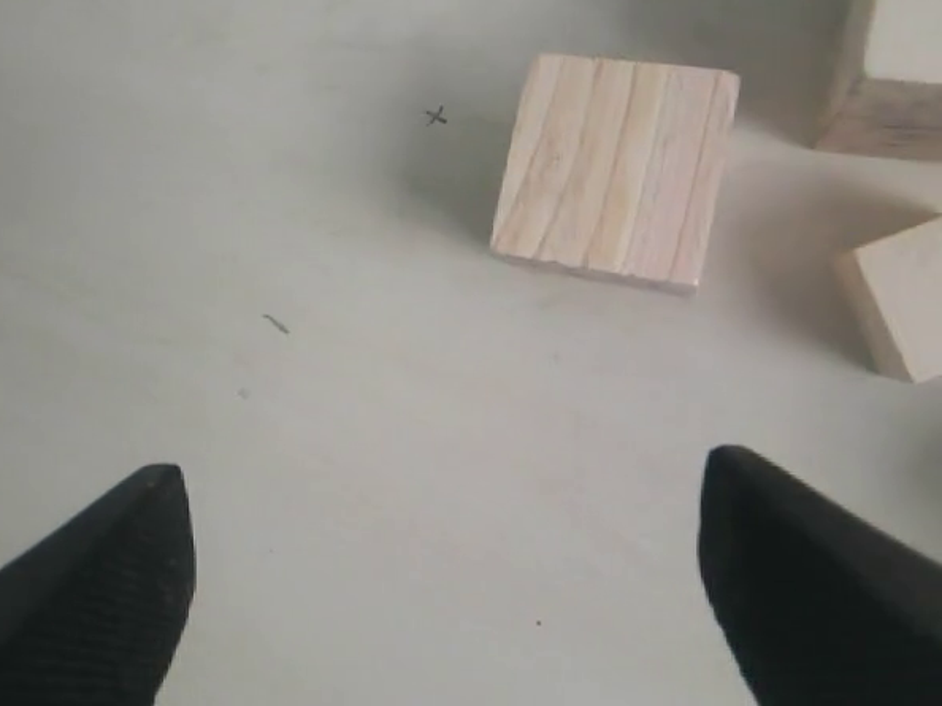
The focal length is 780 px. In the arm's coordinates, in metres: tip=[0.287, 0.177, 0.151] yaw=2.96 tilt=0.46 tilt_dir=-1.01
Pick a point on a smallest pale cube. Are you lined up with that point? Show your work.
Smallest pale cube: pixel (619, 143)
Spot straight below the gripper: (578, 383)
Error right in the image ≈ 0.017 m
Error up in the image ≈ 0.076 m
Image right, in the arm's axes = (cos(yaw), sin(yaw)) = (cos(2.96), sin(2.96)) = (-0.984, 0.181)
Image up, in the arm's axes = (-sin(yaw), cos(yaw)) = (-0.181, -0.984)
Move = error right × image right + error up × image up = 0.017 × (-0.984, 0.181) + 0.076 × (-0.181, -0.984) = (-0.030, -0.072) m
Goal = tip + move = (0.287, 0.177) + (-0.030, -0.072) = (0.257, 0.105) m
Length of the move = √((-0.030)² + (-0.072)²) = 0.078 m
Lined up (within 0.02 m)? 0.078 ≥ 0.02, so no
